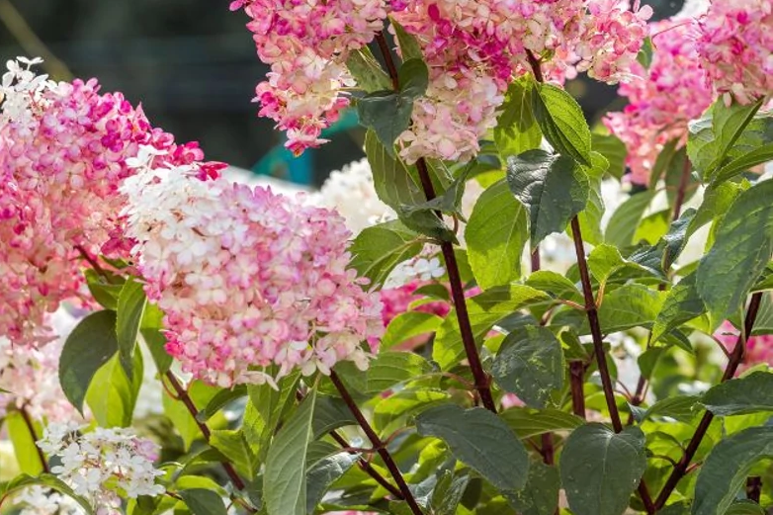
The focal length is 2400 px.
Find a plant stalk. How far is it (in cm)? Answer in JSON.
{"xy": [451, 262], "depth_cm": 139.1}
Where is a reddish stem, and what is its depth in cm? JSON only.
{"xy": [708, 414], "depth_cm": 140.7}
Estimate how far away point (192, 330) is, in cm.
130.1
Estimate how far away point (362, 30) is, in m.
1.336
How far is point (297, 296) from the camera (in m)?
1.292
